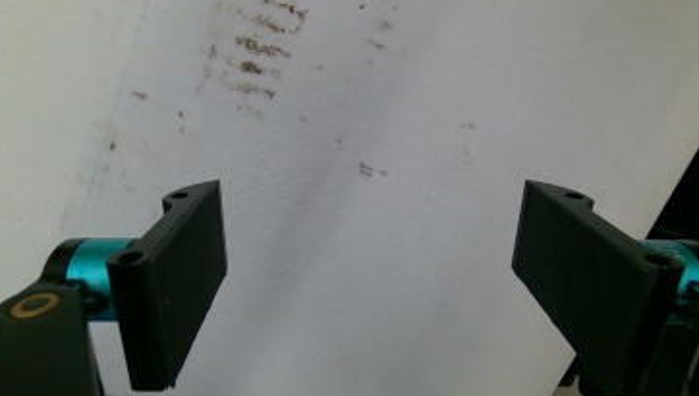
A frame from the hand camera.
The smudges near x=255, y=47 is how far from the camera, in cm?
21.5 centimetres
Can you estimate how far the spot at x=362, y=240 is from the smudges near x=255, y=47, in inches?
4.6 inches
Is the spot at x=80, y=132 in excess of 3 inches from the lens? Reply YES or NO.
YES
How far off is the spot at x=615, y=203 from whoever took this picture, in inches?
9.4 inches
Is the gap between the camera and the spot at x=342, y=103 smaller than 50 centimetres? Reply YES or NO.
YES
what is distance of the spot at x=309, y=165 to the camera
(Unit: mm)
228 millimetres
